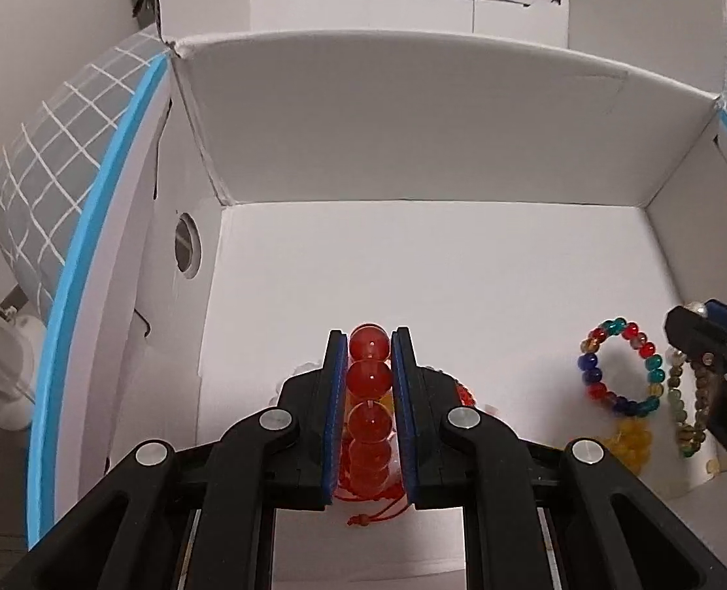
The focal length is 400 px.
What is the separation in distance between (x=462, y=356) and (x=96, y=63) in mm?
477

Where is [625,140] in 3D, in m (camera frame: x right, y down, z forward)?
(0.168, -0.093, 0.202)

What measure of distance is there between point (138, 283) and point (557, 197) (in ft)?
0.855

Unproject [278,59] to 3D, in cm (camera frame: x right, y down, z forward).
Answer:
(-3.9, -10.6, 15.7)

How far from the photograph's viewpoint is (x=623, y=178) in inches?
9.26

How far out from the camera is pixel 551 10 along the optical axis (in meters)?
0.321

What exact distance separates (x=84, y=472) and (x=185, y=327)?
10.3cm

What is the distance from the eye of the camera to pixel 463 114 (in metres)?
0.191

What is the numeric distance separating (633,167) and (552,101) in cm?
9.9

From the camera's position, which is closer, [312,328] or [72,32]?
[312,328]

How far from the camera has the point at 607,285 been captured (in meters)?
0.234

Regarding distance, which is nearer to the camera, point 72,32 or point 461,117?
point 461,117

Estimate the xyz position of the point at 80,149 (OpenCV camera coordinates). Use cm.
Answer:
(-24.7, -11.8, 26.9)

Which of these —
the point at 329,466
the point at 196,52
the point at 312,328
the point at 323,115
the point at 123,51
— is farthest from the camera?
the point at 123,51

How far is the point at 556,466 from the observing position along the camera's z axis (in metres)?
0.067

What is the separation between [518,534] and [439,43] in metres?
0.182

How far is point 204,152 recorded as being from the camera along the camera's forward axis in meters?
0.202

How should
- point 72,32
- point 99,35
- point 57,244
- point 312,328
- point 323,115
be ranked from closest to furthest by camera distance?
point 323,115, point 312,328, point 57,244, point 72,32, point 99,35

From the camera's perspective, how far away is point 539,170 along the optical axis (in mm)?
230

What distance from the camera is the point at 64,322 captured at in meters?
0.090

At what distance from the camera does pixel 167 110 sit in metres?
0.150

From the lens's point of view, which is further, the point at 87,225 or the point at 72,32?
the point at 72,32

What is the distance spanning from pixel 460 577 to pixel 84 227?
21.8 centimetres
